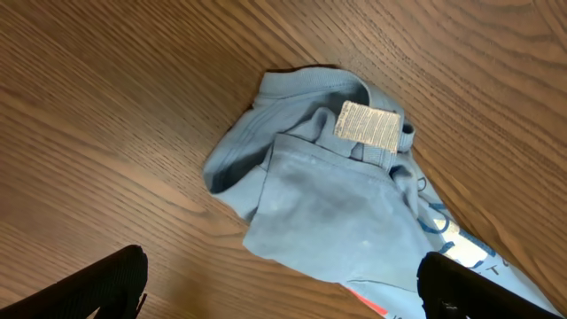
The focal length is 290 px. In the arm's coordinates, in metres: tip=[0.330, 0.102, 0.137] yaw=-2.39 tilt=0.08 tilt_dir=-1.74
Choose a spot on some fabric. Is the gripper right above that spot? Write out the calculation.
Fabric: pixel (335, 199)
Going straight down, the gripper lands at: (272, 135)
Offset right in the image ~ 0.048 m
Offset up in the image ~ -0.046 m
Image right, in the arm's axes = (cos(yaw), sin(yaw)) = (cos(-2.39), sin(-2.39)) = (-0.731, -0.683)
Image up, in the arm's axes = (-sin(yaw), cos(yaw)) = (0.683, -0.731)
Move = offset right * image right + offset up * image up = 0.048 * (-0.731, -0.683) + (-0.046) * (0.683, -0.731) = (-0.067, 0.001) m
New position = tip + move = (0.330, 0.102) + (-0.067, 0.001) = (0.263, 0.103) m
Distance to move = sqrt((-0.067)**2 + 0.001**2) = 0.067 m
Lined up (within 0.02 m)? 0.067 >= 0.02, so no
